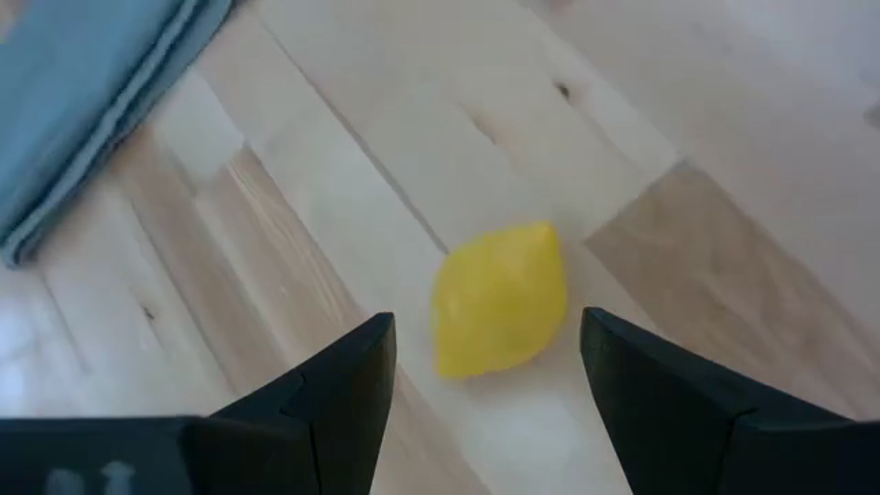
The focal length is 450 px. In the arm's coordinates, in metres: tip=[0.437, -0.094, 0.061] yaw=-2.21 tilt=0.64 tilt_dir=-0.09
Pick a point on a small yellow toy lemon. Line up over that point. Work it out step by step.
Small yellow toy lemon: at (499, 283)
Spot straight below the gripper: (514, 330)
Error right in the picture ≈ -0.004 m
Error up in the picture ≈ 0.015 m
Picture right, in the arm's axes = (cos(yaw), sin(yaw)) = (cos(-2.21), sin(-2.21)) = (-0.597, -0.803)
Picture up, in the arm's axes = (-sin(yaw), cos(yaw)) = (0.803, -0.597)
Move = error right × picture right + error up × picture up = -0.004 × (-0.597, -0.803) + 0.015 × (0.803, -0.597) = (0.014, -0.006) m
Target = tip + move = (0.437, -0.094) + (0.014, -0.006) = (0.451, -0.100) m
Distance to move = √(0.014² + (-0.006)²) = 0.015 m
Lined up before moving (within 0.02 m)? 0.015 < 0.02, so yes
